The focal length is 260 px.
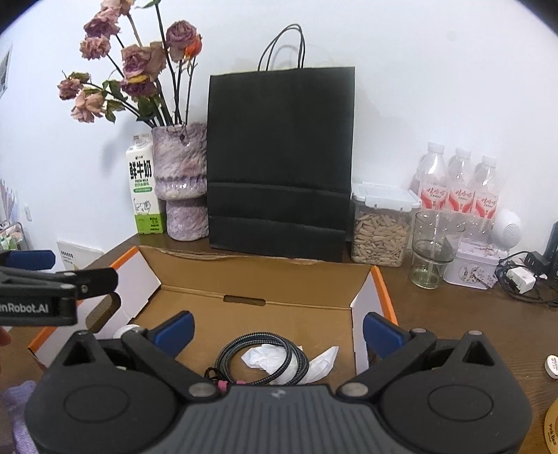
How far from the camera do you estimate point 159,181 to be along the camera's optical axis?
46.4cm

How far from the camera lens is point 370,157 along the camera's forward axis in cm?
46.1

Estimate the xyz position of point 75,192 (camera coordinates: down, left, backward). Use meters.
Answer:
(-0.229, 0.778, -0.739)

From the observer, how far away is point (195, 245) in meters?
0.52

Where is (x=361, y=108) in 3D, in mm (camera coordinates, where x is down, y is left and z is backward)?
(-274, -155, -422)

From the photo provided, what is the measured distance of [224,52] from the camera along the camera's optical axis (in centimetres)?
42.7

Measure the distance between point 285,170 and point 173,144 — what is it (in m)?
0.22

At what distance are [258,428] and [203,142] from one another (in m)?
0.50

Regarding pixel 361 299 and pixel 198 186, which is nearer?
pixel 361 299

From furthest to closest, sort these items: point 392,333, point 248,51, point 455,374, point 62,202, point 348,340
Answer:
point 62,202 → point 248,51 → point 348,340 → point 392,333 → point 455,374

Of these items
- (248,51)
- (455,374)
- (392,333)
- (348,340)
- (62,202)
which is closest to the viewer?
(455,374)

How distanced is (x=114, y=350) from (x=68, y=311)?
0.198 feet

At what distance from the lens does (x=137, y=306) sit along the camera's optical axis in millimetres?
311

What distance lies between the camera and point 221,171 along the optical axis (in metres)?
0.44

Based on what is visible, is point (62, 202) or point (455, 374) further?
point (62, 202)

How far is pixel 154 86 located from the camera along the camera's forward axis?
1.091ft

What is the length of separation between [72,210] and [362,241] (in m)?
1.05

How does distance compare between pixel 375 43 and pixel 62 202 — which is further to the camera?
pixel 62 202

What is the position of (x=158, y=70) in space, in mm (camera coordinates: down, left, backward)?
(-298, 200, -313)

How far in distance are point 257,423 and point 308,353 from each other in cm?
24.1

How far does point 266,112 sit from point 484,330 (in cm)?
47.4

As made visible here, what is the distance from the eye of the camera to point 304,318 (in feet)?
1.06

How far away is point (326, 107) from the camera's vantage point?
13.45 inches
